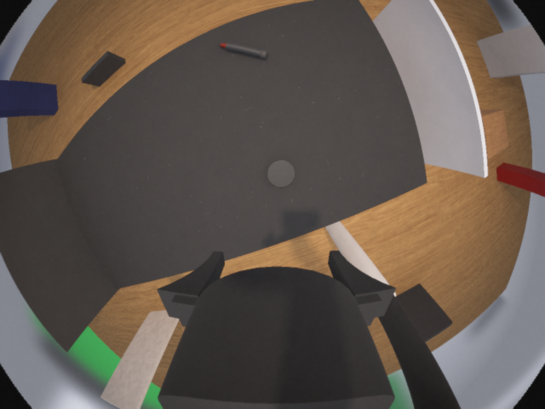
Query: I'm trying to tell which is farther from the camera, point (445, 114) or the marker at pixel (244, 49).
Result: point (445, 114)
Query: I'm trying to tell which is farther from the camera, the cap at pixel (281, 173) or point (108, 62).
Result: point (108, 62)
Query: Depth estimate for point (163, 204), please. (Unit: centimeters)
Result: 42.4 cm
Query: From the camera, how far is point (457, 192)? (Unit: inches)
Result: 51.5 in
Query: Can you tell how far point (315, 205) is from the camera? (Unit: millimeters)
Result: 423 mm
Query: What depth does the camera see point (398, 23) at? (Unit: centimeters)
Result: 31.7 cm
